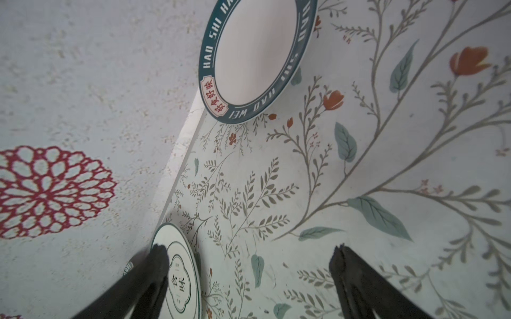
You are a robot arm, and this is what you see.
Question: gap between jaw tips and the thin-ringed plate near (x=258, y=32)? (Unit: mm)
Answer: 222 mm in a straight line.

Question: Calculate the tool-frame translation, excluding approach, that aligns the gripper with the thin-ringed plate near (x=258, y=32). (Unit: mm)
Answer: Go 8 mm to the right and 114 mm up.

